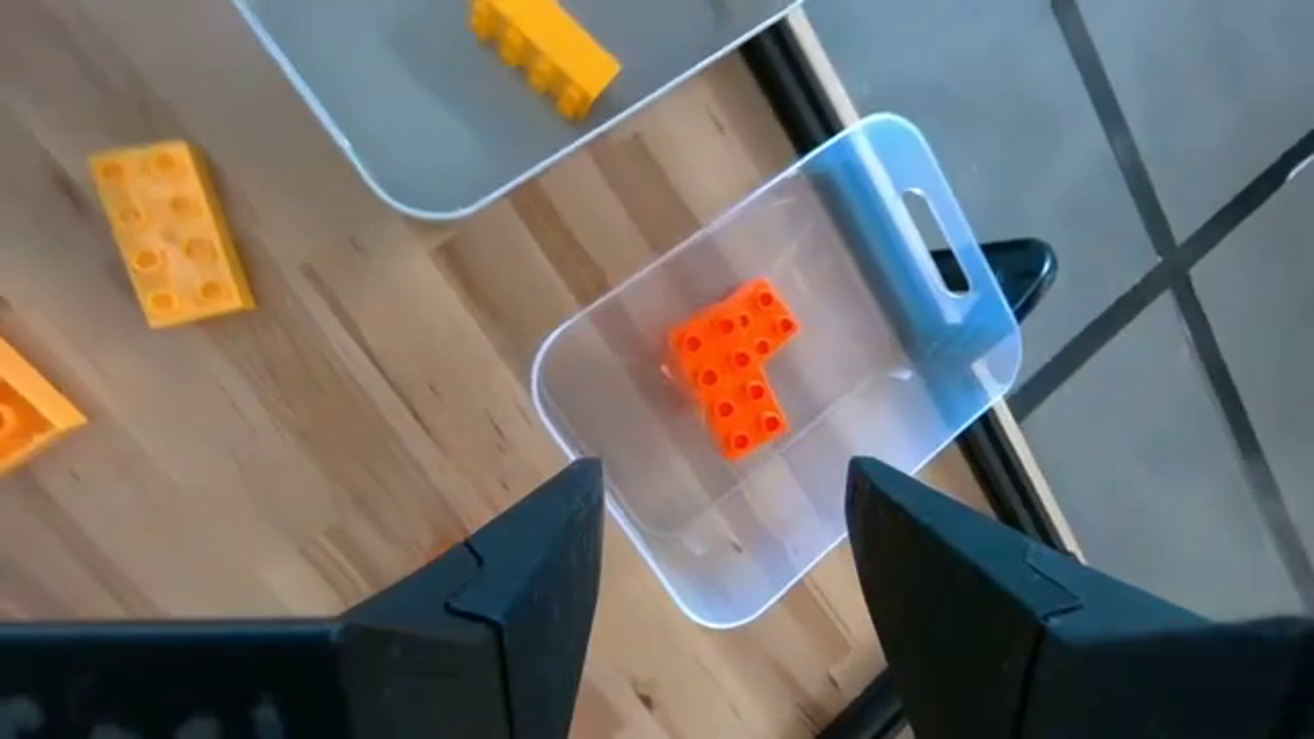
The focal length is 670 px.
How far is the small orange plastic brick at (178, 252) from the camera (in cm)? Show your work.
Real size ≈ 6.3 cm
Edge pixels: (140, 149), (203, 318)
Size in pixels = √((203 - 140)² + (318 - 149)²) = 180 px
Distance from the camera = focal length · real size / size in pixels = 670 · 6.3 / 180 = 23.4 cm
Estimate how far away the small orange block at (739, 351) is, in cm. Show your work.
Real size ≈ 6.6 cm
Edge pixels: (714, 305), (785, 434)
Size in pixels = √((785 - 714)² + (434 - 305)²) = 147 px
Distance from the camera = focal length · real size / size in pixels = 670 · 6.6 / 147 = 30.1 cm
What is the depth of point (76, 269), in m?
0.25
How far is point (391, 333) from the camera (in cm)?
28.9
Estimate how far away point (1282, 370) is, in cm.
178.0
